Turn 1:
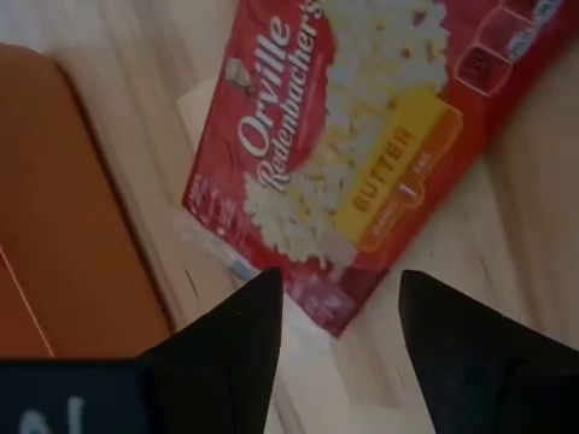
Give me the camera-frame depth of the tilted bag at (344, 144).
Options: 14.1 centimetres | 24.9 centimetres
14.1 centimetres
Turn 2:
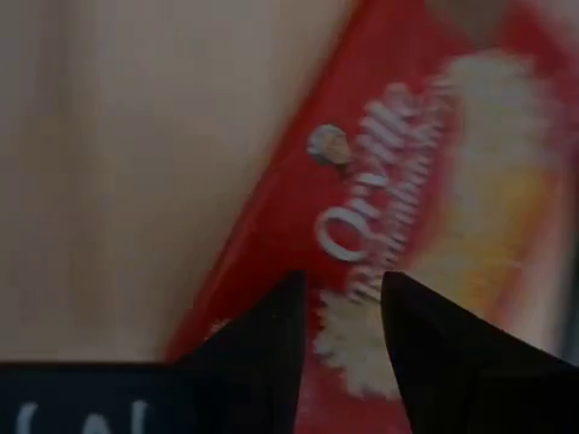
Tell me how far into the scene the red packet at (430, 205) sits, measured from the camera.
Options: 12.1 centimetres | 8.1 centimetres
12.1 centimetres
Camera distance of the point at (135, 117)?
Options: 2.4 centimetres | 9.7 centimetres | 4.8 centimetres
9.7 centimetres
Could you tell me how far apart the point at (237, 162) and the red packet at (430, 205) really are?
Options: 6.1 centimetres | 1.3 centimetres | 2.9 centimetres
6.1 centimetres
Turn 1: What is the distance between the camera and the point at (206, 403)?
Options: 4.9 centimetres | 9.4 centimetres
4.9 centimetres
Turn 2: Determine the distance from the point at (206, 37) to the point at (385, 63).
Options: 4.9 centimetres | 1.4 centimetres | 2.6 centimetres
4.9 centimetres
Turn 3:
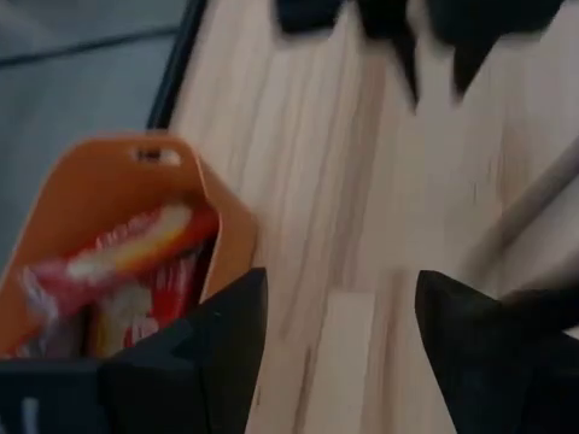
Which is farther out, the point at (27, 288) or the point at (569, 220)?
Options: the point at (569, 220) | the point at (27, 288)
the point at (27, 288)
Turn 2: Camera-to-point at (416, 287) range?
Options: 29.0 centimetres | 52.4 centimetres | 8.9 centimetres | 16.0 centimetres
8.9 centimetres
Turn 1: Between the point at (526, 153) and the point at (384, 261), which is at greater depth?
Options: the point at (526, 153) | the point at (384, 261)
the point at (384, 261)
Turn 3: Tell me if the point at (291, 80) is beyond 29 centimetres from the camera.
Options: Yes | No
Yes
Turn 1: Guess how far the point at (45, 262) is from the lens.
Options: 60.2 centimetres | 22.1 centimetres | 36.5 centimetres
22.1 centimetres
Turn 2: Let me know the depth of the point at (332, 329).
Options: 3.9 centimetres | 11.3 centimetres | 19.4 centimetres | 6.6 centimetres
11.3 centimetres
